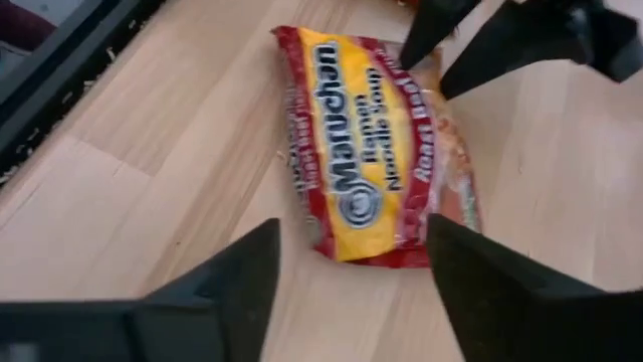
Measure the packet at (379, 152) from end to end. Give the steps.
Physical span ≈ 12.9 cm
Edge pixels: (364, 37), (394, 267)
Apparent span = √((394 − 364)² + (267 − 37)²) = 232 px
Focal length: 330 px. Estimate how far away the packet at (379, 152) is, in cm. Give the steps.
Distance = focal length × physical span / apparent span = 330 × 12.9 / 232 = 18.3 cm
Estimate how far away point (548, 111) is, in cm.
26.0
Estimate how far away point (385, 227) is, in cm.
16.4
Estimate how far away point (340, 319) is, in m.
0.168
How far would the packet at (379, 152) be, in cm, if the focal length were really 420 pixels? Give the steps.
Distance = focal length × physical span / apparent span = 420 × 12.9 / 232 = 23.4 cm
